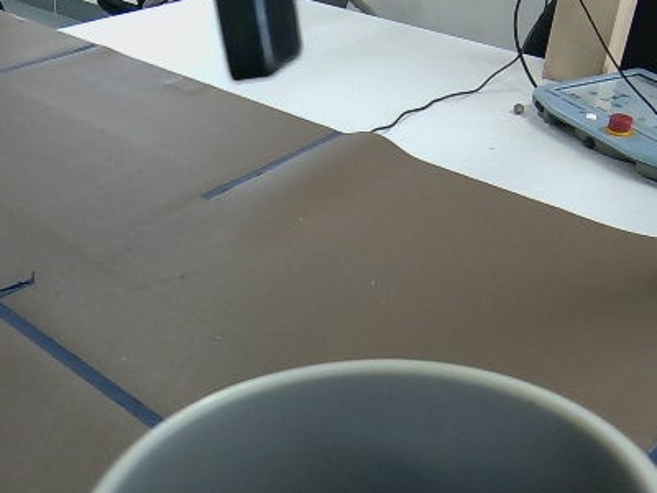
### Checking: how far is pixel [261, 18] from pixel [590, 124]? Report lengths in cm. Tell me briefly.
approx 94.1 centimeters

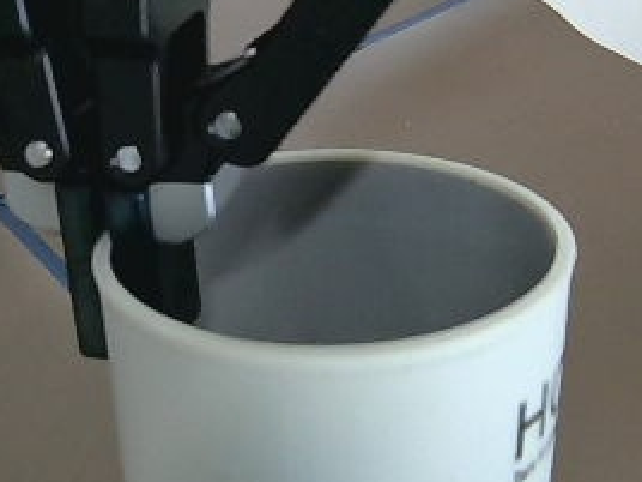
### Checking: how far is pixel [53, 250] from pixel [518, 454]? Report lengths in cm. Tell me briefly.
approx 41.6 centimeters

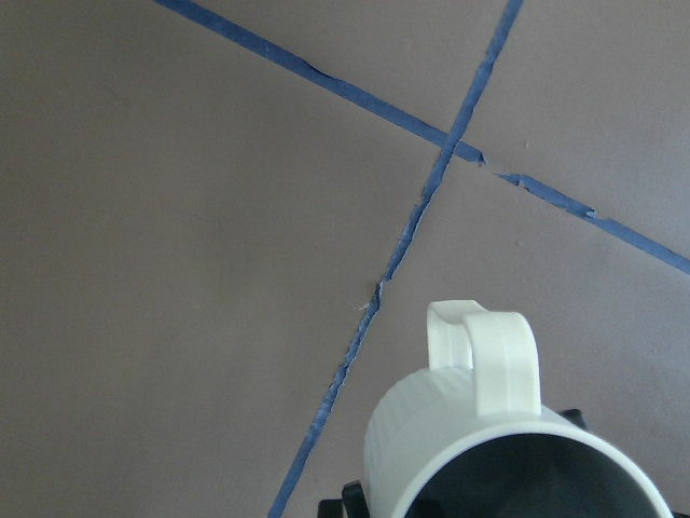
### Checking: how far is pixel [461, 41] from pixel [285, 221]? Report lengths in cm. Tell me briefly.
approx 16.7 centimeters

